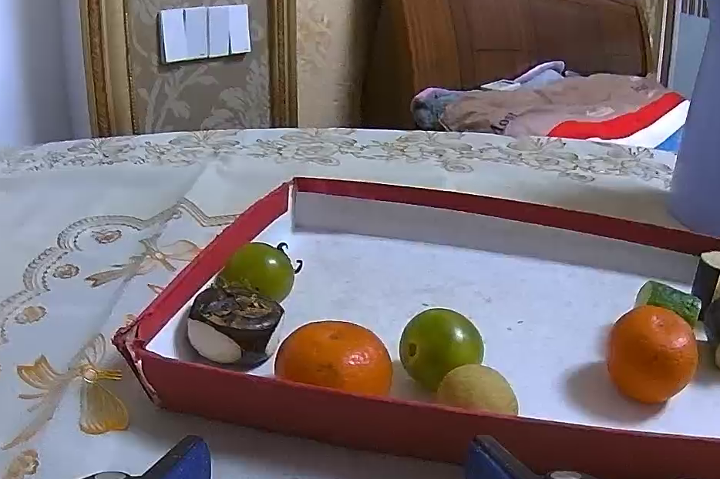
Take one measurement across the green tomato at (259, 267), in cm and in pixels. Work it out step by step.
Physical size ≈ 3.3 cm
Opposite edges: (230, 257), (293, 280)
Apparent size = √((293 − 230)² + (280 − 257)²) = 67 px
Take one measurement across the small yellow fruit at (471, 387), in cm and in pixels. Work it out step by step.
Physical size ≈ 2.9 cm
Opposite edges: (441, 381), (516, 396)
Apparent size = √((516 − 441)² + (396 − 381)²) = 76 px
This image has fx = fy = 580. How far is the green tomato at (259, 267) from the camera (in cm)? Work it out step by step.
Depth = focal length × physical size / apparent size = 580 × 3.3 / 67 = 28.6 cm
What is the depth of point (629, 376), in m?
0.218
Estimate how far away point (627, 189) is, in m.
0.482
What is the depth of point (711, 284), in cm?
26.9
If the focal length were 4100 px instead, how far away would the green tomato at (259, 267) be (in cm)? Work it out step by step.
Depth = focal length × physical size / apparent size = 4100 × 3.3 / 67 = 201.9 cm
